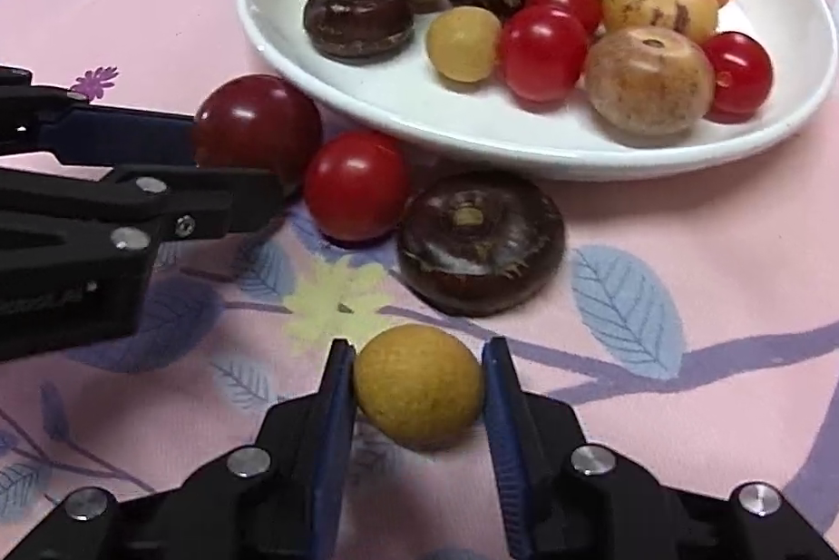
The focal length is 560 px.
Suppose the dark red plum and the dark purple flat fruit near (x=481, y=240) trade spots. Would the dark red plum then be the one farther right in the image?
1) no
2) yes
2) yes
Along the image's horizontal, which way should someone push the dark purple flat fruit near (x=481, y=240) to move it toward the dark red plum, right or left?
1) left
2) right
1) left
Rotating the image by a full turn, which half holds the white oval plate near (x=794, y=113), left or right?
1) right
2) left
1) right
